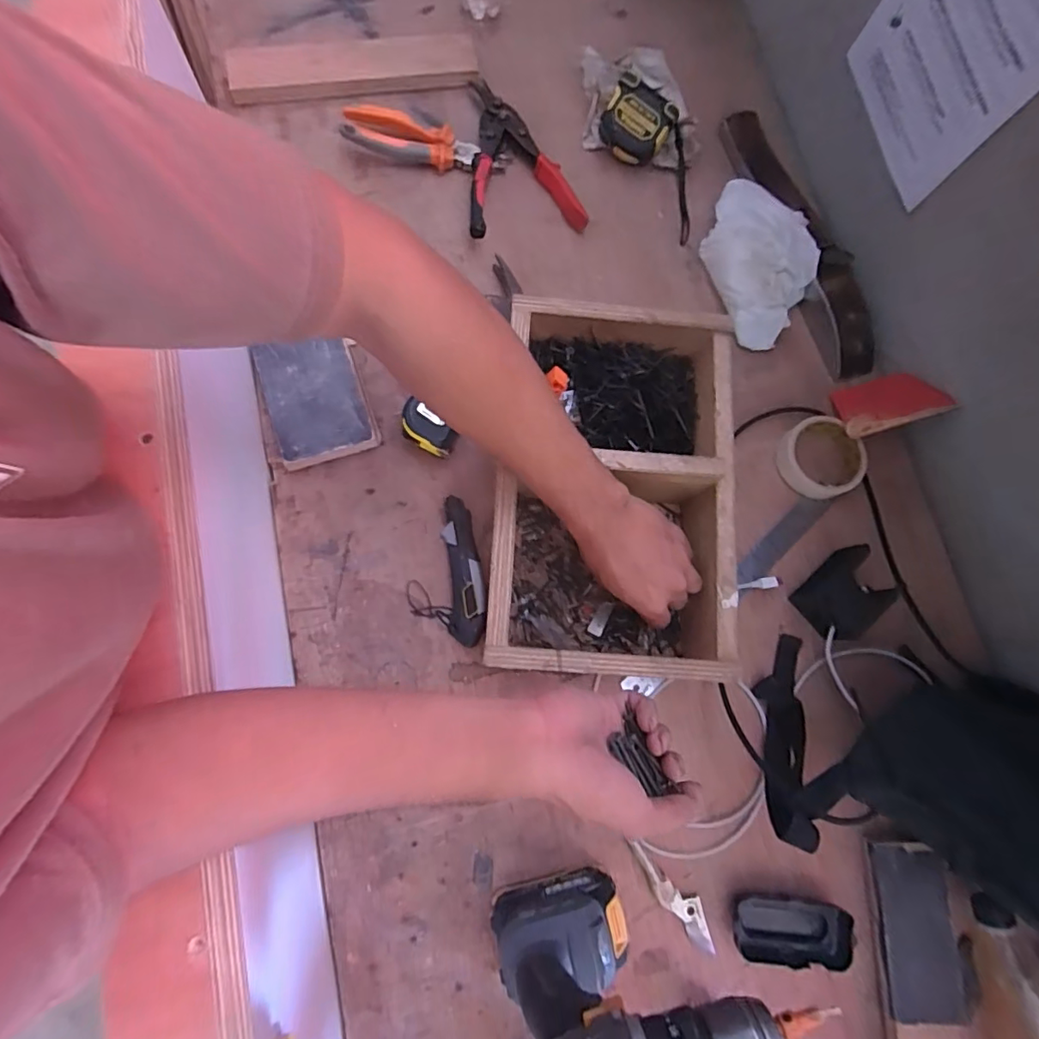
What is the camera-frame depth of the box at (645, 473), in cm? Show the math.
Edge pixels: (609, 305), (609, 677)
True span across the line of sight ≈ 35.7 cm
Apparent span = 677 − 305 = 372 px
Focal length ≈ 540 px
Distance = focal length × true span ÷ apparent span = 540 × 35.7 ÷ 372 = 51.8 cm
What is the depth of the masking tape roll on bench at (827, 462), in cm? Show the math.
Edge pixels: (775, 457), (867, 457)
True span across the line of sight ≈ 10.3 cm
Apparent span = 867 − 775 = 92 px
Distance = focal length × true span ÷ apparent span = 540 × 10.3 ÷ 92 = 60.5 cm
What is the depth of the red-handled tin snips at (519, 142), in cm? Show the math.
Edge pixels: (480, 78), (480, 238)
True span across the line of sight ≈ 19.4 cm
Apparent span = 238 − 78 = 160 px
Distance = focal length × true span ÷ apparent span = 540 × 19.4 ÷ 160 = 65.5 cm
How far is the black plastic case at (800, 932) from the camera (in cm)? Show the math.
Edge pixels: (732, 929), (854, 936)
True span across the line of sight ≈ 11.5 cm
Apparent span = √((854 − 732)² + (936 − 929)²) = 122 px
Distance = focal length × true span ÷ apparent span = 540 × 11.5 ÷ 122 = 50.9 cm
